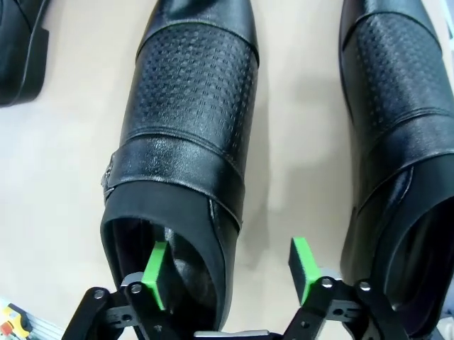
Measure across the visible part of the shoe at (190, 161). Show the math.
Real size ≈ 6.9 cm
Edges: (115, 153), (245, 167)
Size in the image = √((245 - 115)² + (167 - 153)²) = 131 px
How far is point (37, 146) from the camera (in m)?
0.215
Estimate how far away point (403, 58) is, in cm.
10.6
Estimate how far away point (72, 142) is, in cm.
20.7
